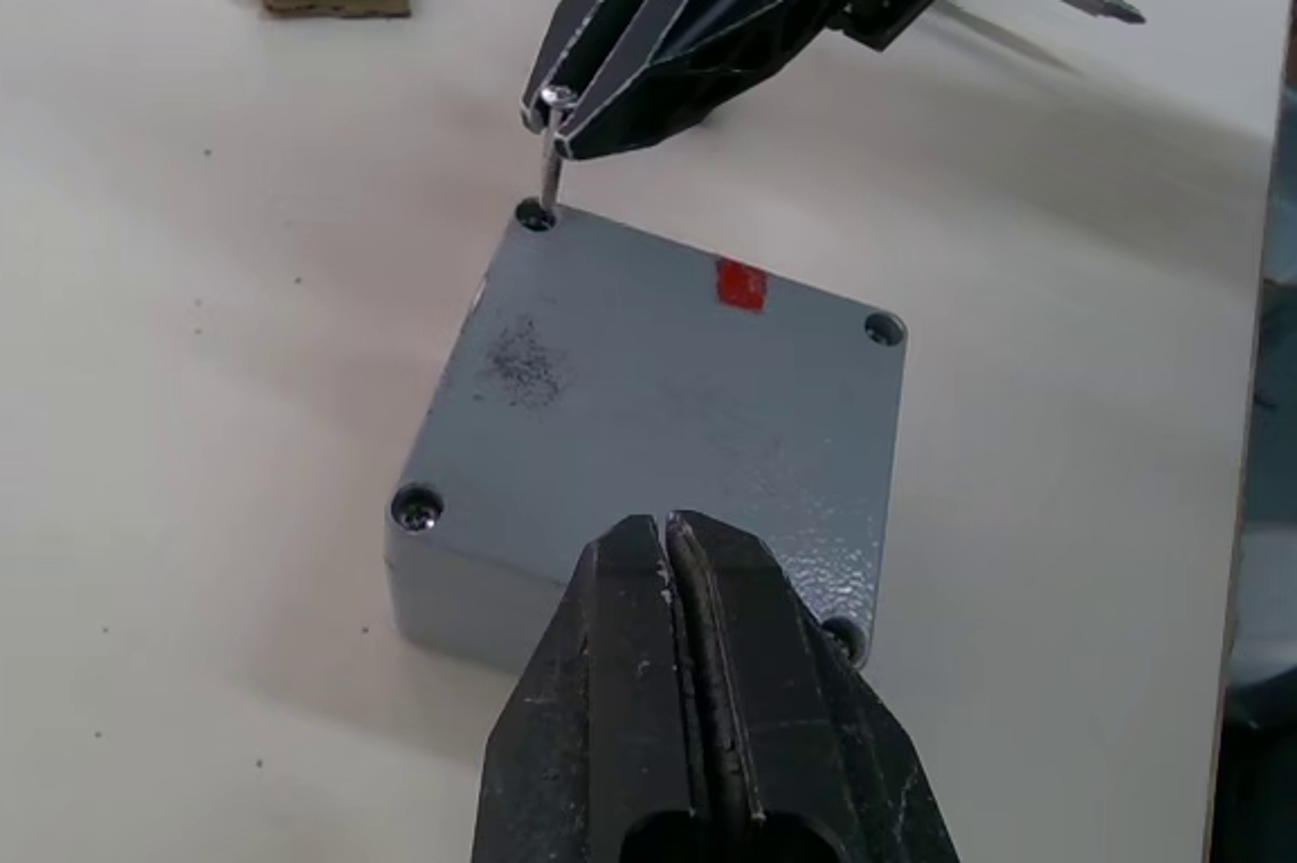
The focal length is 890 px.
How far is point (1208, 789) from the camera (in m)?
0.196
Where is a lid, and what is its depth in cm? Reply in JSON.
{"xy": [646, 387], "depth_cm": 14.9}
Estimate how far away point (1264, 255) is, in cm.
28.1
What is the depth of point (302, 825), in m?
0.161
